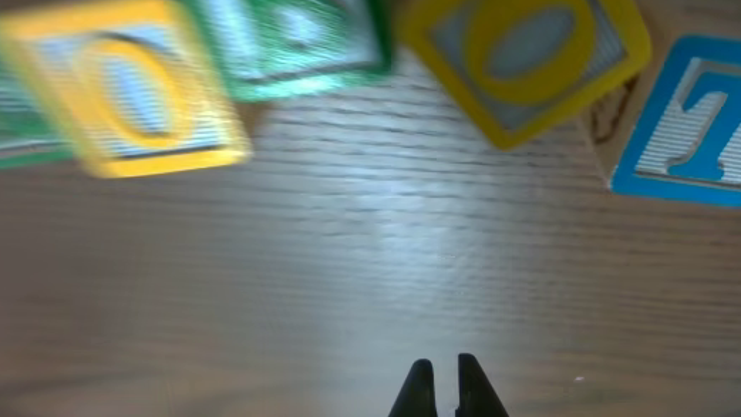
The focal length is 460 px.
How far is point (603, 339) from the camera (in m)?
0.169
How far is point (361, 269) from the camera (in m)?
0.147
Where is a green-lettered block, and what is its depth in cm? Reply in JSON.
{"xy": [296, 32], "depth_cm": 6.9}
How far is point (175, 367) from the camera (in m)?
0.188
